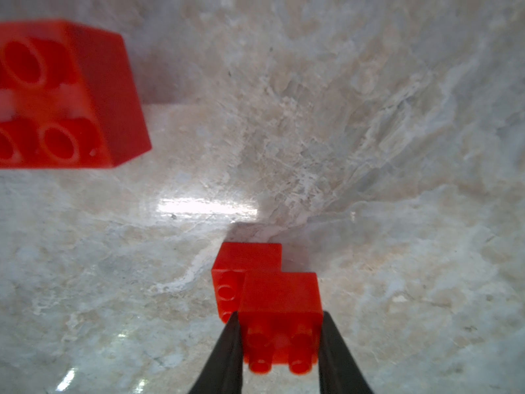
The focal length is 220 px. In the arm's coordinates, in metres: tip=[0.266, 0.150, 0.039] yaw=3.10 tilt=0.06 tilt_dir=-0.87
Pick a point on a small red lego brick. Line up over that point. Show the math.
Small red lego brick: pixel (281, 314)
Spot straight below the gripper: (288, 323)
Gap right in the picture ≈ -0.003 m
Gap up in the picture ≈ 0.016 m
Picture right, in the arm's axes = (cos(yaw), sin(yaw)) = (cos(3.10), sin(3.10)) = (-0.999, 0.042)
Picture up, in the arm's axes = (-sin(yaw), cos(yaw)) = (-0.042, -0.999)
Move = gap right × picture right + gap up × picture up = -0.003 × (-0.999, 0.042) + 0.016 × (-0.042, -0.999) = (0.002, -0.016) m
Target = tip + move = (0.266, 0.150) + (0.002, -0.016) = (0.268, 0.134) m
Distance to move = √(0.002² + (-0.016)²) = 0.016 m
Lined up to begin with (within 0.02 m)? 0.016 < 0.02, so yes
